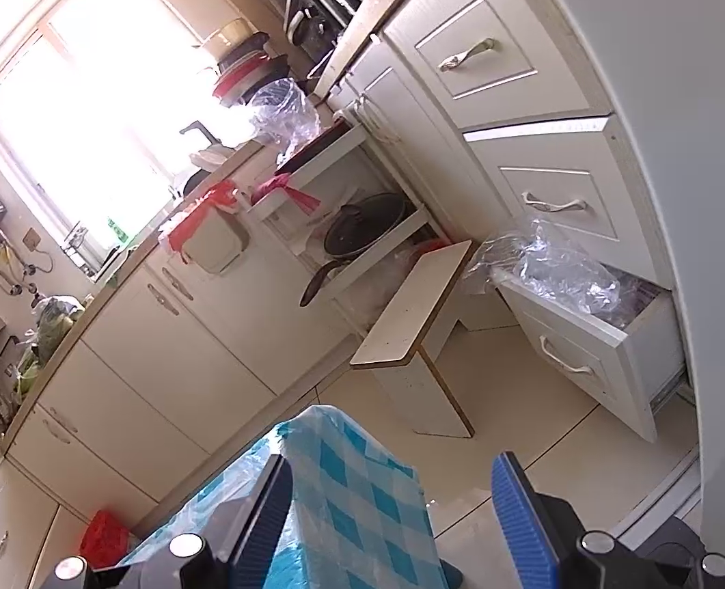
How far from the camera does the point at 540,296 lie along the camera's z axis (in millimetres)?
562

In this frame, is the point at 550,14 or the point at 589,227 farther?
the point at 589,227

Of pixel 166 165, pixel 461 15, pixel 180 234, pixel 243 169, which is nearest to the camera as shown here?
pixel 461 15

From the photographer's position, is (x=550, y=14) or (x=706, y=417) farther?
(x=550, y=14)

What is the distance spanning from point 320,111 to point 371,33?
56.8 centimetres

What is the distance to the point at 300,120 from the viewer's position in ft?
3.10

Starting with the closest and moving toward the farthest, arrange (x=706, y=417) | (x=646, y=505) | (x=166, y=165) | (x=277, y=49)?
(x=706, y=417)
(x=646, y=505)
(x=277, y=49)
(x=166, y=165)

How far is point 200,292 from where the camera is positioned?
49.71 inches

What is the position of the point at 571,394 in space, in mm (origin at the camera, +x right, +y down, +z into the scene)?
(411, 187, 738)

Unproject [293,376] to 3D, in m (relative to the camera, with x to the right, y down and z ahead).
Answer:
(-0.238, 0.277, 1.406)

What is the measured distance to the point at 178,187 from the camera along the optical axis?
154.1cm

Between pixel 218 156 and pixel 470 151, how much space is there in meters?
1.03

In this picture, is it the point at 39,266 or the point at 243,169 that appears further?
the point at 39,266

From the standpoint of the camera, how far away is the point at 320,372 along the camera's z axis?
1415 mm

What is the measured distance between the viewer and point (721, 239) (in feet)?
0.43

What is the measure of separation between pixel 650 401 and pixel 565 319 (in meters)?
0.17

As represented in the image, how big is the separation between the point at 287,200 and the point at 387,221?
274 mm

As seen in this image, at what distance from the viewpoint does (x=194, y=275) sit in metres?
1.24

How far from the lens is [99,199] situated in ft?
5.38

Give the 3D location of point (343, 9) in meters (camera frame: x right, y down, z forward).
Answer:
(-0.067, -0.791, 0.962)

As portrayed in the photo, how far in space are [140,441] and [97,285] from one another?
76.3cm

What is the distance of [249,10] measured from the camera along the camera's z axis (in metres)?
1.43

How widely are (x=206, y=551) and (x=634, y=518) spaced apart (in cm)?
65.6
